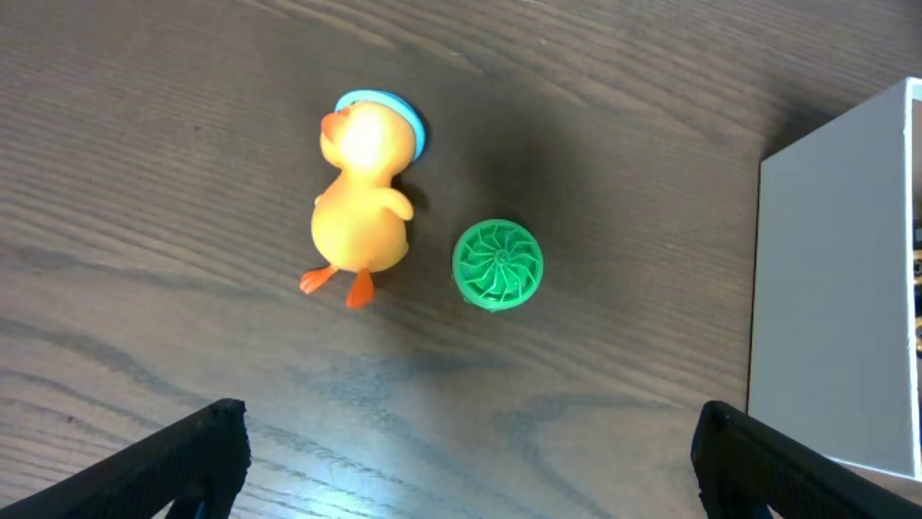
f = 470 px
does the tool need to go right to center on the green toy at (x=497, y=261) yes
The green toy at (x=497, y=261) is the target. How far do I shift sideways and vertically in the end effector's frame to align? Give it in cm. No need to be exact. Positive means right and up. 2, -4
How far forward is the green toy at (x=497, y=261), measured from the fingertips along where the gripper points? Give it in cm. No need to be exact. 16
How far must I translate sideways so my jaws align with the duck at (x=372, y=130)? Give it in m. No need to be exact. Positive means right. -0.05
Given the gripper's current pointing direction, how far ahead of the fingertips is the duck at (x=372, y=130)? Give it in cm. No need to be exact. 19
